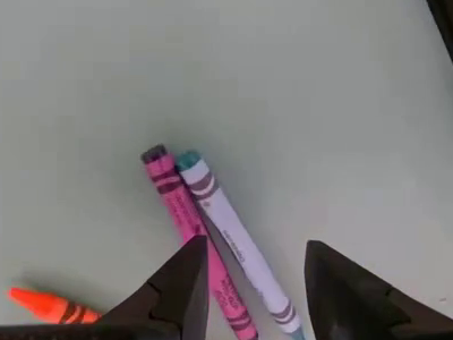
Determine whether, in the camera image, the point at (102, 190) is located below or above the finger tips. Above.
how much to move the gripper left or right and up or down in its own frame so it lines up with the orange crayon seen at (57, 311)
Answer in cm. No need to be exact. 7 centimeters left, 3 centimeters down.
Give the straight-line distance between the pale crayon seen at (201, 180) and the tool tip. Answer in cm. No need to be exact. Roughly 3 centimeters.
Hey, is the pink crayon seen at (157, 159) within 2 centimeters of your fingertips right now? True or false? False.
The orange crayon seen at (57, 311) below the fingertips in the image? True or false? True.
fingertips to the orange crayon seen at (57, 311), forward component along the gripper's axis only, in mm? Roughly 8 millimeters.
